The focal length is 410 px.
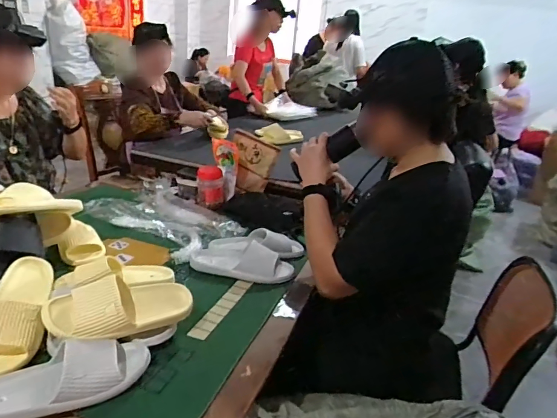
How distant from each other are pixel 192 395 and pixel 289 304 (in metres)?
0.37

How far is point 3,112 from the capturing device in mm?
1472

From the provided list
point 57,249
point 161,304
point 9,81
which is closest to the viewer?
point 161,304

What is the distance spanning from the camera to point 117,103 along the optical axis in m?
2.68

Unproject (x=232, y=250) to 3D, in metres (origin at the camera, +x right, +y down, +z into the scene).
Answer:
(-0.130, 0.120, 1.177)

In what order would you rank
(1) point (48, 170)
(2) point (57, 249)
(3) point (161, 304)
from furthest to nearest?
(1) point (48, 170)
(2) point (57, 249)
(3) point (161, 304)

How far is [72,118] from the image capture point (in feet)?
4.80

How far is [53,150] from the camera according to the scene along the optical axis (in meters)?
1.65

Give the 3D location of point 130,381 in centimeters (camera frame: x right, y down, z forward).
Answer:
(-24.8, 28.8, 69.0)

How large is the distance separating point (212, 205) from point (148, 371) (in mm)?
905

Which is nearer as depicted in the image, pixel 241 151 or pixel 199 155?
pixel 241 151

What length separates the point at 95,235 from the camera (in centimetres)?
116.7

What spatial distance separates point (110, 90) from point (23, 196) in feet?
6.34

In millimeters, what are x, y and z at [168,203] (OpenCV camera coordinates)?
(-416, -22, 1559)

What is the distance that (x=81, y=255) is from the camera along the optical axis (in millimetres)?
1050

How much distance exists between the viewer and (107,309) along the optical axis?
2.455 feet

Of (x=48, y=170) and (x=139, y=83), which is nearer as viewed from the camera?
(x=48, y=170)

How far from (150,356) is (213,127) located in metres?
1.63

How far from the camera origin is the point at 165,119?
2.17 metres

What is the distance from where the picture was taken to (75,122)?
4.878 feet

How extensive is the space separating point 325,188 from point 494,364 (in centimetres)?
73.1

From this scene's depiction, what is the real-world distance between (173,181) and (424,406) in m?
1.26

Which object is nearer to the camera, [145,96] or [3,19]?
[3,19]
